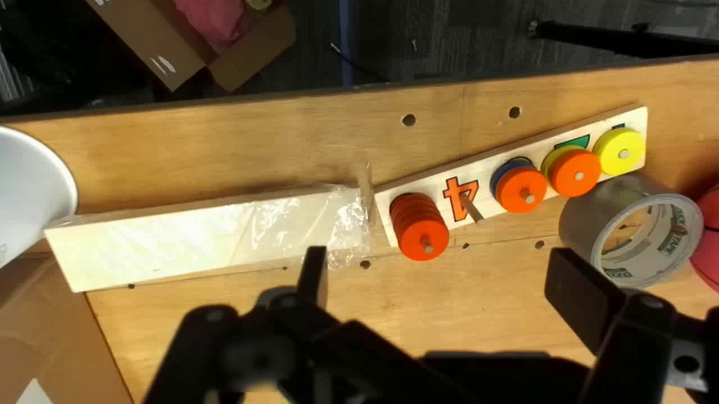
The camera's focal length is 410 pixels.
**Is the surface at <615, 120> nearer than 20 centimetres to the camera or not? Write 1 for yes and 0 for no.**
0

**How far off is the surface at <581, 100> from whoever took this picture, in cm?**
It's 31.2 centimetres away.

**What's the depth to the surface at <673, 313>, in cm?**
11.2 centimetres, roughly.

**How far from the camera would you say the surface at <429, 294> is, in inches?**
Maybe 15.2 inches.

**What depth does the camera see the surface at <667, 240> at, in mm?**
I'd estimate 356 millimetres.

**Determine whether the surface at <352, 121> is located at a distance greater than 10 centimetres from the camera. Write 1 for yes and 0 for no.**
1

